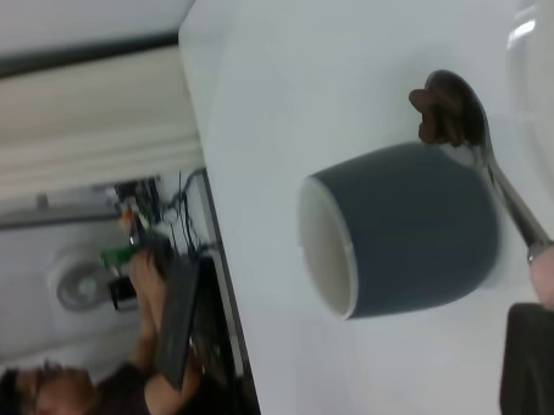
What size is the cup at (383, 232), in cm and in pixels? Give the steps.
Actual size ≈ 10.9 cm
Opposite edges: (302, 251), (493, 208)
Size in the image = √((493 − 302)² + (251 − 208)²) = 196 px
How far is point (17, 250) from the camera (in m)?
2.51
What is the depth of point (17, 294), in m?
2.52
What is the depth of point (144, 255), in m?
2.06
